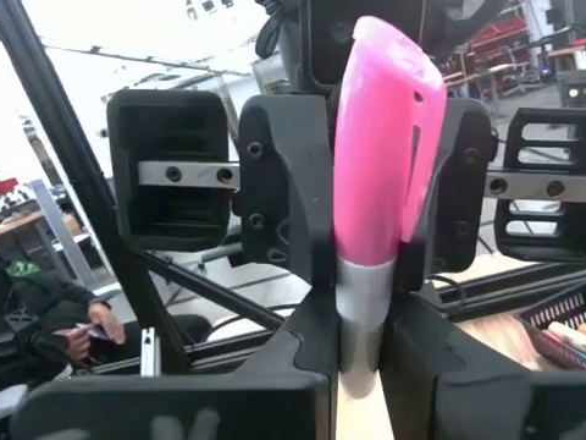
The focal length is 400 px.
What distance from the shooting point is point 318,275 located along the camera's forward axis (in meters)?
0.089

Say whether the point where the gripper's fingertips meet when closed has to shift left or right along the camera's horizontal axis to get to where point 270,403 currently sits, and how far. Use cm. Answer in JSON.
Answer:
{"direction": "left", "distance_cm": 1.9}

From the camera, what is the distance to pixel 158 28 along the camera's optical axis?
151.43 inches

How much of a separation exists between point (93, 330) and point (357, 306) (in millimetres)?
788

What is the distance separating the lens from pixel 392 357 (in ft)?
0.262

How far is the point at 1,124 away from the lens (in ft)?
11.769

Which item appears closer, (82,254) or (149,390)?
(149,390)

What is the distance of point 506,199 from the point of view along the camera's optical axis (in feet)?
0.499

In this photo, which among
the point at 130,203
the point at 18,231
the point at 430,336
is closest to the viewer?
the point at 430,336

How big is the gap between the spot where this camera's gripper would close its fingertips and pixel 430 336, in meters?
0.039

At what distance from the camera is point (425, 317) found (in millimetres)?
78

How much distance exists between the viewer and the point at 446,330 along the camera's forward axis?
72mm

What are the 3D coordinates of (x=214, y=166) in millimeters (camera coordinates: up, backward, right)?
(20, -152, -30)

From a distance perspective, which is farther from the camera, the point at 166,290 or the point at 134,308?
the point at 166,290

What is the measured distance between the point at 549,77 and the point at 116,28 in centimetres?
412.1

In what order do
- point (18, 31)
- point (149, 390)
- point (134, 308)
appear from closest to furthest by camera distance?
point (149, 390) < point (18, 31) < point (134, 308)

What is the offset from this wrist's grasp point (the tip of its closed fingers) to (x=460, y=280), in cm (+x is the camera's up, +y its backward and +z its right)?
(-7.7, -50.4, 25.0)

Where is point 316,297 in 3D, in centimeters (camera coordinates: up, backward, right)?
(-1.8, -9.0, 0.6)

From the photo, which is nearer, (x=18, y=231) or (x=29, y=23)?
(x=29, y=23)

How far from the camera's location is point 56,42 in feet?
11.781

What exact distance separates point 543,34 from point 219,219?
4556mm

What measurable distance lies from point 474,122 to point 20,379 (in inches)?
31.72

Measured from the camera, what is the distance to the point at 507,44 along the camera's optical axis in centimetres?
378.7

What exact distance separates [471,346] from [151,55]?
173.26 inches

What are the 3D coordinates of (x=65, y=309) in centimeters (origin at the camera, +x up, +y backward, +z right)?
(-16.7, -75.6, -42.2)

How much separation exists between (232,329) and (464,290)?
0.396 meters

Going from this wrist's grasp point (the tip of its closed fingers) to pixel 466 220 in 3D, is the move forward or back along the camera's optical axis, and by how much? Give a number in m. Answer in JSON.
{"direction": "forward", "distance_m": 0.043}
